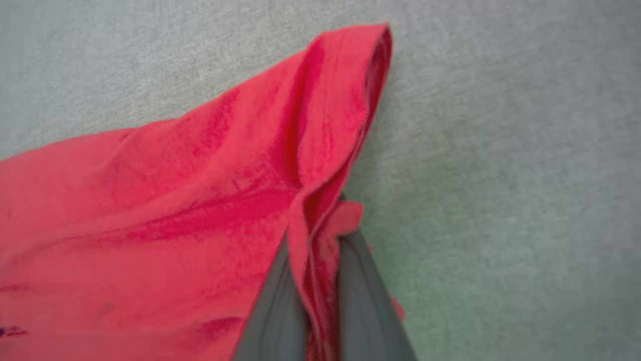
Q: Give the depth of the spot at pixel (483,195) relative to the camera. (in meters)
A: 0.096 m
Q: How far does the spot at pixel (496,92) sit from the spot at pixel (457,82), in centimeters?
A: 1.5 cm
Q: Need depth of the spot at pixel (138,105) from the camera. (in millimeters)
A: 130 mm
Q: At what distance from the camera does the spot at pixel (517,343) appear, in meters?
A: 0.091 m
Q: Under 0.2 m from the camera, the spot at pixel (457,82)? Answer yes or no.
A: yes
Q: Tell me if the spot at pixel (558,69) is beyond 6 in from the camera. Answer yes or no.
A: no
